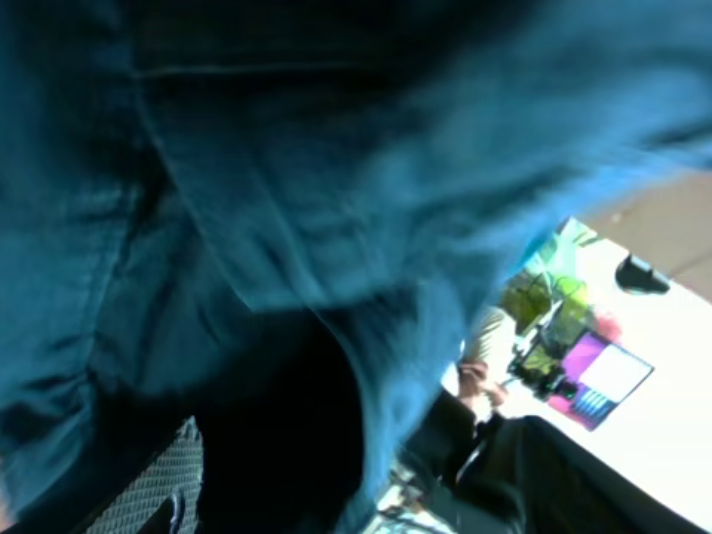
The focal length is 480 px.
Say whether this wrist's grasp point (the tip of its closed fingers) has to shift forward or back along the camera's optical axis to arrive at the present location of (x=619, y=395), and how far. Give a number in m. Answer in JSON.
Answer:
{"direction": "forward", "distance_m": 1.814}

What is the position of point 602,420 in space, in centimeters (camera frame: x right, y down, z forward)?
(103.3, 64.2, 198.3)

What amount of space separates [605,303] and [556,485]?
2100 millimetres

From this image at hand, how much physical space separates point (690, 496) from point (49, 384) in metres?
2.442

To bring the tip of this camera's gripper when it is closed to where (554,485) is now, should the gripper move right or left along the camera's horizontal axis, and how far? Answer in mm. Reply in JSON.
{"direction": "right", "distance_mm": 32}

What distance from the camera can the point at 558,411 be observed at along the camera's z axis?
6.537 feet

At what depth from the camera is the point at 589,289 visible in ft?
6.080

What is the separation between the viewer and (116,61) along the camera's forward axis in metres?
0.092

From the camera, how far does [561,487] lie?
74mm

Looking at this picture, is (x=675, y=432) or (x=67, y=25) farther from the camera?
(x=675, y=432)

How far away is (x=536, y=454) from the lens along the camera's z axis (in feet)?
0.276

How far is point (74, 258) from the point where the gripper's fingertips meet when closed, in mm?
77

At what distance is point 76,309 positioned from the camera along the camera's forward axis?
0.120 meters

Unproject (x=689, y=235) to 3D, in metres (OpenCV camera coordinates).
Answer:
(0.470, -0.045, 0.667)

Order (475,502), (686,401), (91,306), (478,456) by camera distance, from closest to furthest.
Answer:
(91,306)
(475,502)
(478,456)
(686,401)

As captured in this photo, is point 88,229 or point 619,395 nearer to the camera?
point 88,229

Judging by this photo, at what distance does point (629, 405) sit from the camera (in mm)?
1956

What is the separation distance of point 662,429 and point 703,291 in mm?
1583

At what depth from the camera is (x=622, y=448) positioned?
6.526ft

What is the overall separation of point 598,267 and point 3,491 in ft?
6.398

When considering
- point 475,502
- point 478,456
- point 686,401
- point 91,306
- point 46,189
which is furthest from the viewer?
point 686,401

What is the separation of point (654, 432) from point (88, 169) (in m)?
2.336

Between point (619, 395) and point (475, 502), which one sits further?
point (619, 395)

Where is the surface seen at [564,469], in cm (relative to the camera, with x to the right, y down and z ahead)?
(3.2, 3.1, 7.3)

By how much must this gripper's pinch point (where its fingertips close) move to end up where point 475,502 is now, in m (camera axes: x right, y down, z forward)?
(0.071, 0.108, 0.192)

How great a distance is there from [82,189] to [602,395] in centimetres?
218.0

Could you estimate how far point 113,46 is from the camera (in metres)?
0.090
